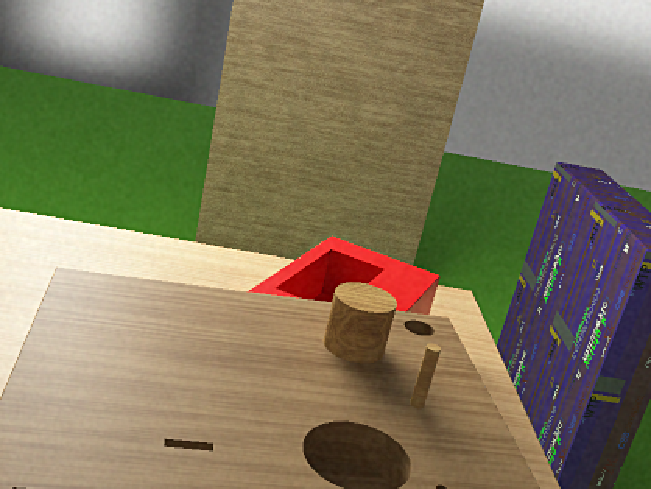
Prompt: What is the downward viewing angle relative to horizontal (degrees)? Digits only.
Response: 22

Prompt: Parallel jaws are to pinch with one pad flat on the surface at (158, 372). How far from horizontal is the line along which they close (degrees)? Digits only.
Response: 90

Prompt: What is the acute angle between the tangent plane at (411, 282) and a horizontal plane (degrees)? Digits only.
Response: 0

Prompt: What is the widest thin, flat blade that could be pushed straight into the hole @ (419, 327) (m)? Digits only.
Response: 0.016

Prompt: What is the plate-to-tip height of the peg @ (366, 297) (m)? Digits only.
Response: 0.026

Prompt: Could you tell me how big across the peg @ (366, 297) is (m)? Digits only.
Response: 0.029

